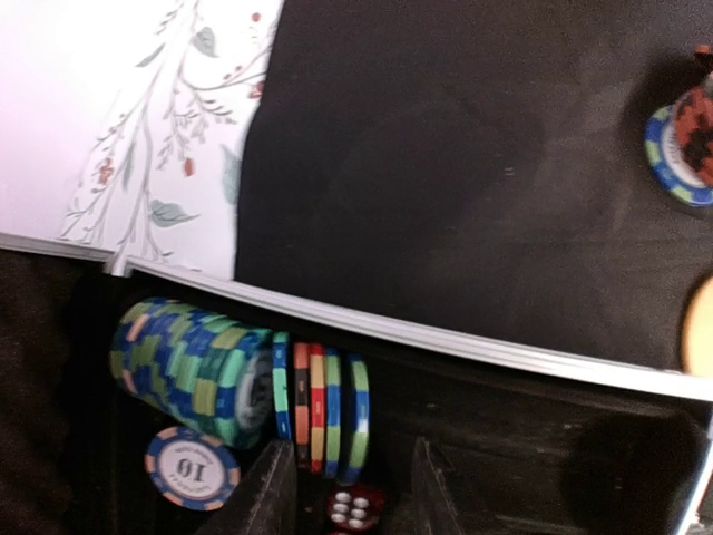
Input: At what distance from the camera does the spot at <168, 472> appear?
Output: The spot at <168, 472> sits about 4.9 inches away.
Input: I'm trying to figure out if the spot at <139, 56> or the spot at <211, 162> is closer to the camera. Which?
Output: The spot at <211, 162>, it seems.
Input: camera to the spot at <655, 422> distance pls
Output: 3.5 inches, roughly.
